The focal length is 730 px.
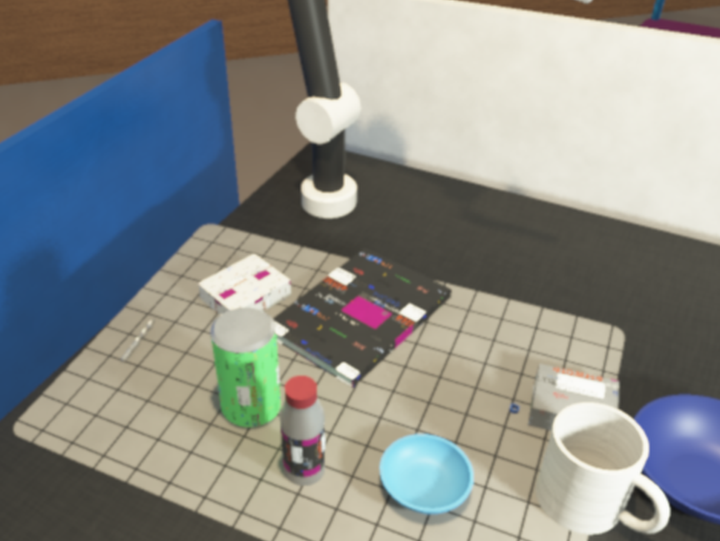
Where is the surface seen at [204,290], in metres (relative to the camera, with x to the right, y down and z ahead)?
(-0.200, 0.025, 0.923)

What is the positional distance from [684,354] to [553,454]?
0.299 metres

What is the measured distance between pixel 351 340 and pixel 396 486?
7.85 inches

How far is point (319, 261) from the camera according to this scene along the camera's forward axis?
3.322ft

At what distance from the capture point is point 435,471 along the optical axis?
0.746 m

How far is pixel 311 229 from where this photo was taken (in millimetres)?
1072

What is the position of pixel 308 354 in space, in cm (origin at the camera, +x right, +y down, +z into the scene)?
(-6.2, 9.9, 86.1)

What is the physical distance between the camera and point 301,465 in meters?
0.707

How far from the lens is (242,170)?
2.770 meters

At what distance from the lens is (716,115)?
105.8 cm

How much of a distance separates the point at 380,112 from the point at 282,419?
74.0cm

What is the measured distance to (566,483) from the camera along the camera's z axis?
0.676 metres

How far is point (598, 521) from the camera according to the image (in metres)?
0.692

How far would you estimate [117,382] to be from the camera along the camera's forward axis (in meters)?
0.827

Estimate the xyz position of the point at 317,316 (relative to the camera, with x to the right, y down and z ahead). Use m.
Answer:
(-0.053, 0.057, 0.904)
